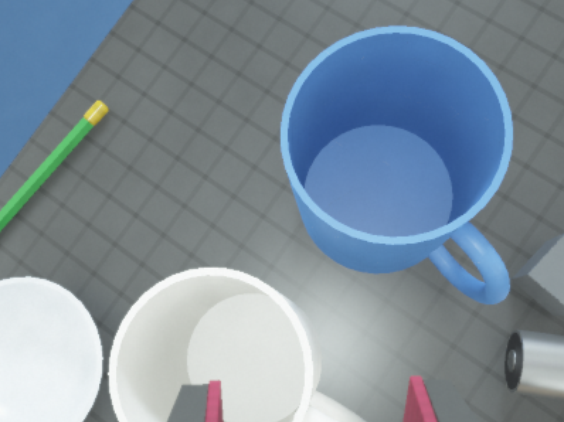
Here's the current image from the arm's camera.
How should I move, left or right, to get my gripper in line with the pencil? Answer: left
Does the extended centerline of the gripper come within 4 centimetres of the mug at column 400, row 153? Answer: nope
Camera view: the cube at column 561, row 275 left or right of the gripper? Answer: right
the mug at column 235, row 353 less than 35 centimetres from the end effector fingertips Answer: yep
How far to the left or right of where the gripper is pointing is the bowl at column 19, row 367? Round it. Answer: 16 centimetres left
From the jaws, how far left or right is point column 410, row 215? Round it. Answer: 8 centimetres right
